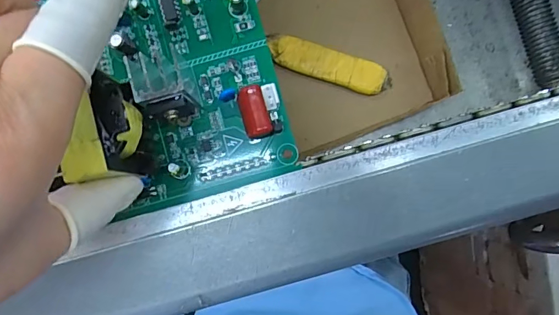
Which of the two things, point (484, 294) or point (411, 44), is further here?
point (484, 294)

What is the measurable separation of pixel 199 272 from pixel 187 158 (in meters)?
0.052

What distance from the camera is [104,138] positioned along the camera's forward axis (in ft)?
0.491

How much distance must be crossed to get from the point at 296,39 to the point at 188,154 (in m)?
0.137

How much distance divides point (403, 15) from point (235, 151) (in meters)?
0.171

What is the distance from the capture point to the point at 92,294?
0.190 metres

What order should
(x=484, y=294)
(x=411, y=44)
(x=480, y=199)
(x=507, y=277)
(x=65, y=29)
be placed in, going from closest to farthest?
1. (x=65, y=29)
2. (x=480, y=199)
3. (x=411, y=44)
4. (x=507, y=277)
5. (x=484, y=294)

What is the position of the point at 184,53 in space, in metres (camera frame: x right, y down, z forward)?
(-0.045, -0.050, 0.205)

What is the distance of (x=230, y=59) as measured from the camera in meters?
0.205

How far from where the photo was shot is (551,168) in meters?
0.189

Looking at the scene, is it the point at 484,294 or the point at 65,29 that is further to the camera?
the point at 484,294

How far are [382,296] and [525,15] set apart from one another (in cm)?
23.2

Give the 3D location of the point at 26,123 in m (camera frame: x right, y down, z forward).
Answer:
(-0.061, -0.008, 0.104)

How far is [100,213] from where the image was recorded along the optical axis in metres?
0.155

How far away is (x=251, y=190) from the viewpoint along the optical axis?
19.6 centimetres

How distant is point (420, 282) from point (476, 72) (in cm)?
74.4

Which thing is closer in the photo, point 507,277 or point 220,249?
point 220,249

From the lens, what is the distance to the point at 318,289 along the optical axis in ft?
1.139

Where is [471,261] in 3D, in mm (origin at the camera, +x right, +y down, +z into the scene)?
(287, 156, 642)

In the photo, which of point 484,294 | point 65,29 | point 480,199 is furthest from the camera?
point 484,294

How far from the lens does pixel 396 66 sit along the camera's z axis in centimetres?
30.1

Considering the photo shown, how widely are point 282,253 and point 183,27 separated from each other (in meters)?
0.115

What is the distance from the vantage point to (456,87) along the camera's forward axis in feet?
0.898
